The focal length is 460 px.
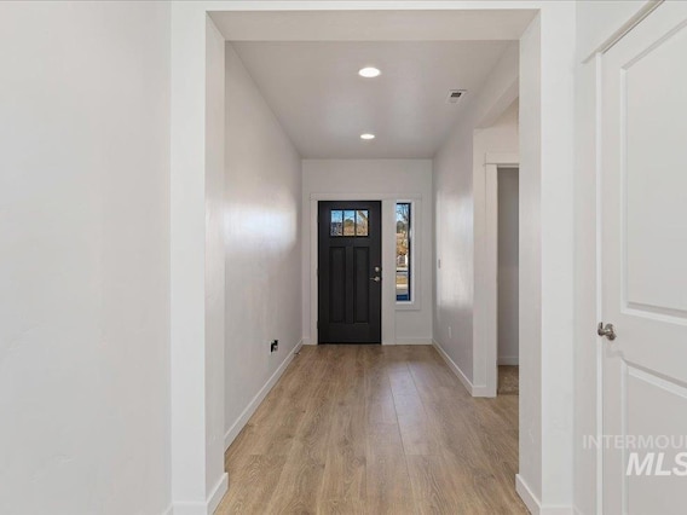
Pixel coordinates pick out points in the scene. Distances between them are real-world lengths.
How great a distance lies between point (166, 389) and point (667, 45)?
7.35ft

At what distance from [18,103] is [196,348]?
3.96 feet

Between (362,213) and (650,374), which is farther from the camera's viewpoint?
(362,213)

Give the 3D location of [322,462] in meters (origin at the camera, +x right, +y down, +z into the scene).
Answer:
(-0.12, 1.17, 2.61)

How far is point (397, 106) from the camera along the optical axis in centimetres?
401

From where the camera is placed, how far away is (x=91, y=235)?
56.0 inches

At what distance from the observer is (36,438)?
1192 millimetres

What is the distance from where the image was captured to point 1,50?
3.57 ft

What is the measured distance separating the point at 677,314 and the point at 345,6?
5.82 ft

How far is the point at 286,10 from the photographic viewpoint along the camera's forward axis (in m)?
2.05

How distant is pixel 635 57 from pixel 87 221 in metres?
1.88

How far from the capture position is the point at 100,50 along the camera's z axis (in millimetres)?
1478

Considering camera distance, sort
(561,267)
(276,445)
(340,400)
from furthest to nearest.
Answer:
(340,400) > (276,445) > (561,267)

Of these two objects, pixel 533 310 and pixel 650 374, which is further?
pixel 533 310

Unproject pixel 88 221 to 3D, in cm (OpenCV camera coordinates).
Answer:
(-77, -11, 141)

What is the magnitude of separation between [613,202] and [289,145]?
407 centimetres

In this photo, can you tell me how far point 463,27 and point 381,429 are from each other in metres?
2.49

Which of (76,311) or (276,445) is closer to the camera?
(76,311)

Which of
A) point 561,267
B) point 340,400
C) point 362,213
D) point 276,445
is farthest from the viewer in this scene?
point 362,213

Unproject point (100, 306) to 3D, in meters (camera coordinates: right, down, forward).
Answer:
(-0.77, 0.16, 1.48)

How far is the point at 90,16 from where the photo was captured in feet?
4.68

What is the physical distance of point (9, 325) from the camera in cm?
111

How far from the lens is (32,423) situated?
1.17 meters
